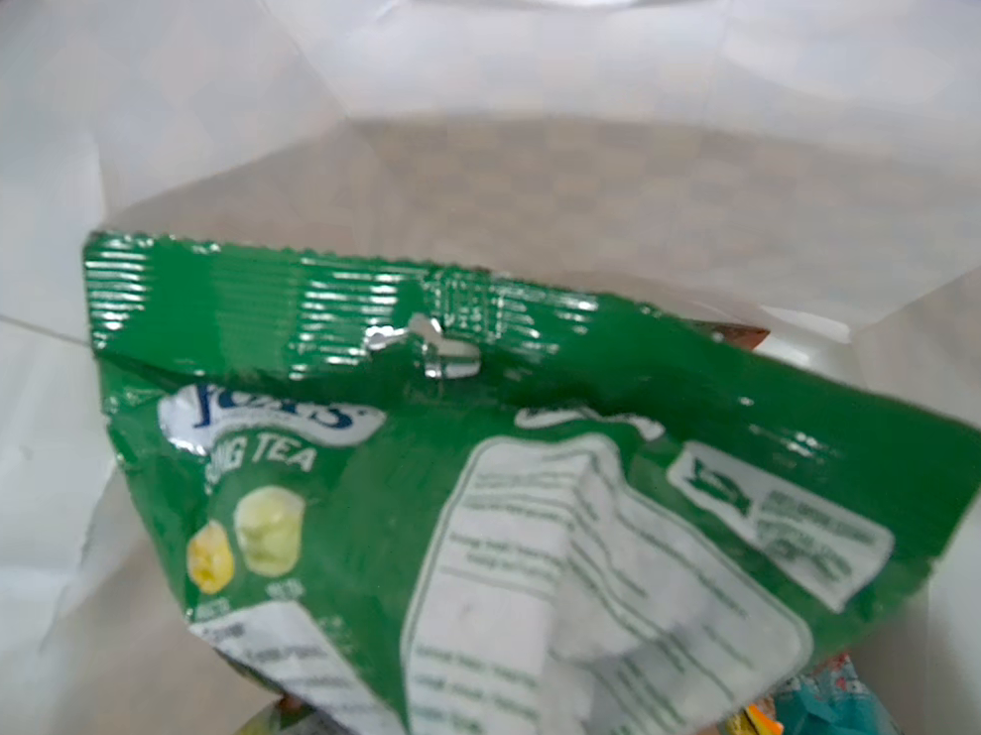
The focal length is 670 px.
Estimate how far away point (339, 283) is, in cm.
10.2
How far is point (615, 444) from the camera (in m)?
0.086
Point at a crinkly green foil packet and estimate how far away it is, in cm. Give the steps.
Pixel: (455, 443)
Opposite edges: (242, 247), (719, 718)
Size in the image = sqrt((719 - 242)**2 + (718 - 247)**2) = 670 px
Physical size ~ 9.1 cm
Depth = focal length * physical size / size in the image = 670 * 9.1 / 670 = 9.1 cm
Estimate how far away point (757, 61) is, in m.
0.111
